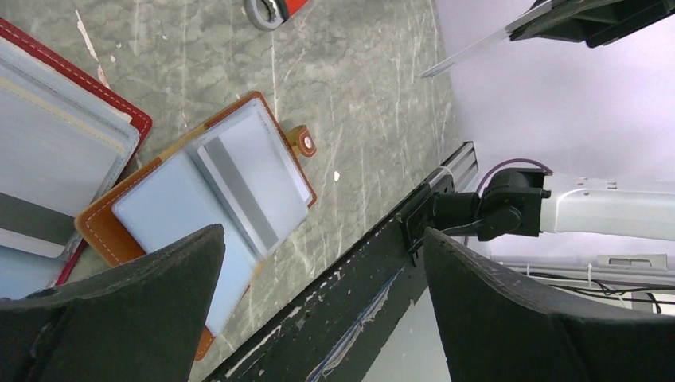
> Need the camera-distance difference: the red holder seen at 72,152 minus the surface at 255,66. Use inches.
about -4.5 in
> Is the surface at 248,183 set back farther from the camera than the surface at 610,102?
nope
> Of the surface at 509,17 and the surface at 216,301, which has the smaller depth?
the surface at 216,301
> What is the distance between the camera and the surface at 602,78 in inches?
about 22.6 in
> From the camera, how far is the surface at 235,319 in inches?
about 9.2 in
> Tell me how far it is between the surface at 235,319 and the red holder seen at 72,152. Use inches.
about 5.6 in
